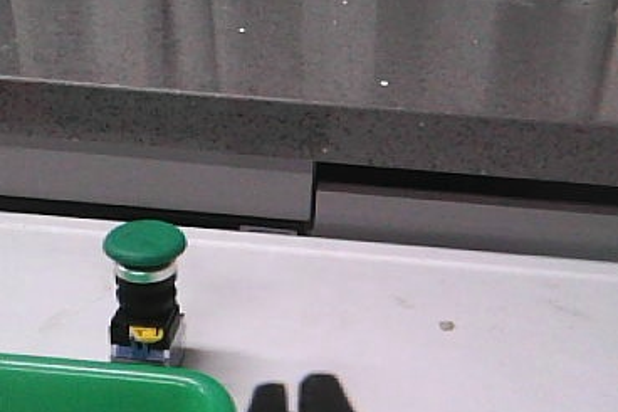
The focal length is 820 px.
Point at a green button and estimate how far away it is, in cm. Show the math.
Position in the image: (143, 244)
Edges: (104, 244), (185, 244)
Span in the image = 185 - 104 = 81 px
True span: about 3.7 cm
Depth = focal length * true span / span in the image = 820 * 3.7 / 81 = 37.5 cm
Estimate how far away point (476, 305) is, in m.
0.489
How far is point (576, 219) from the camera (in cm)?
53.8
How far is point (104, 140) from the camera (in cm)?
53.1
